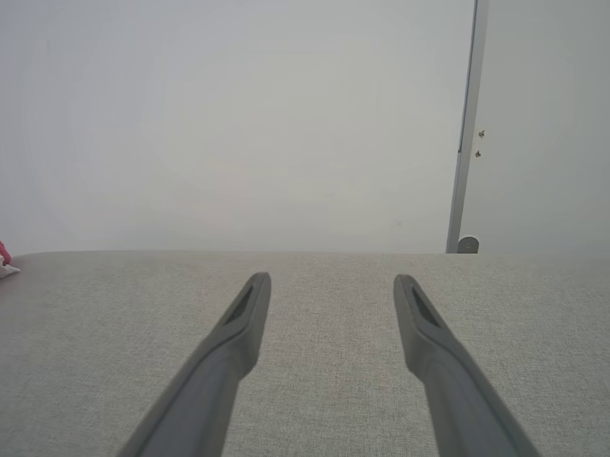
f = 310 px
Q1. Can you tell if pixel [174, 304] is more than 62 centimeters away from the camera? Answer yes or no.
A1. no

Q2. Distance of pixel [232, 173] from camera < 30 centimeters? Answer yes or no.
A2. no

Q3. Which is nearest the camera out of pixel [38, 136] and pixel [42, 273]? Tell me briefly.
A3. Pixel [42, 273] is in front.

